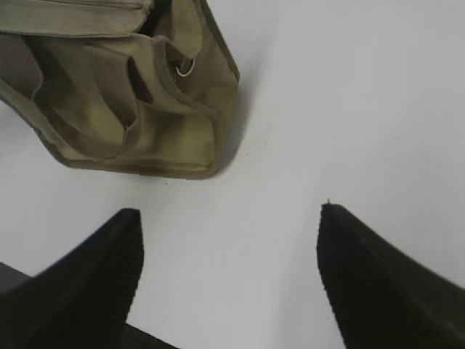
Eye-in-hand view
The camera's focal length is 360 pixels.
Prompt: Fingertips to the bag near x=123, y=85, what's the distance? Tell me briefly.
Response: About 24.7 cm.

